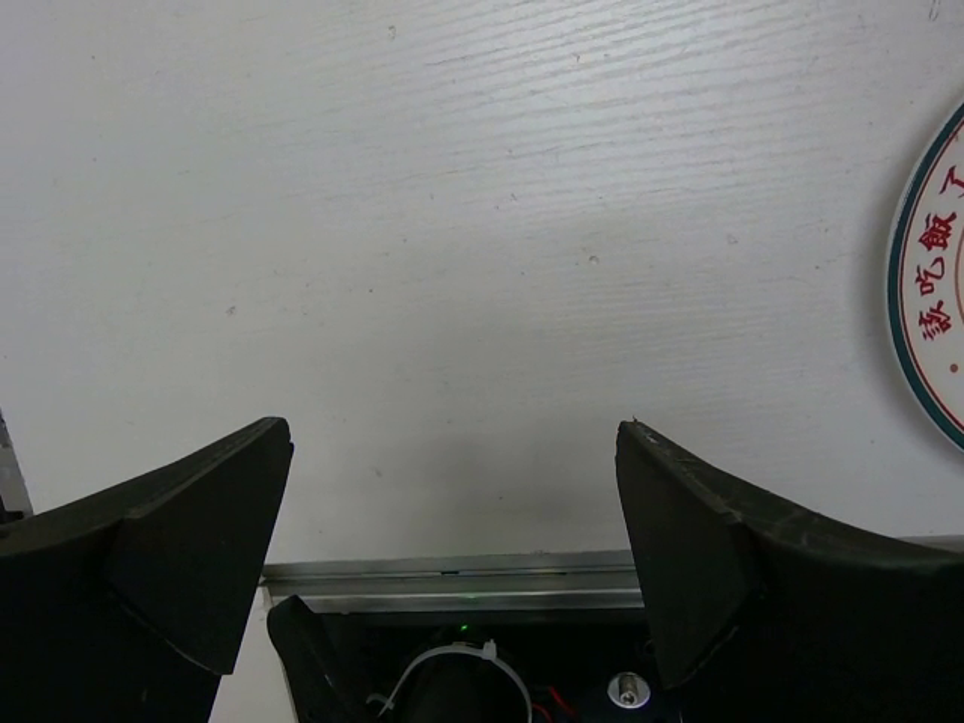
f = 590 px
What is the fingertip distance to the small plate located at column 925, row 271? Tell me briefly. The small plate lies roughly 20.0cm from the fingertips.
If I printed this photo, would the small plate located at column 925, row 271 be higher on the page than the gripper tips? Yes.
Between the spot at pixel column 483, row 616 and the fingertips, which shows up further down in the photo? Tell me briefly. In the photo, the spot at pixel column 483, row 616 appears further down.
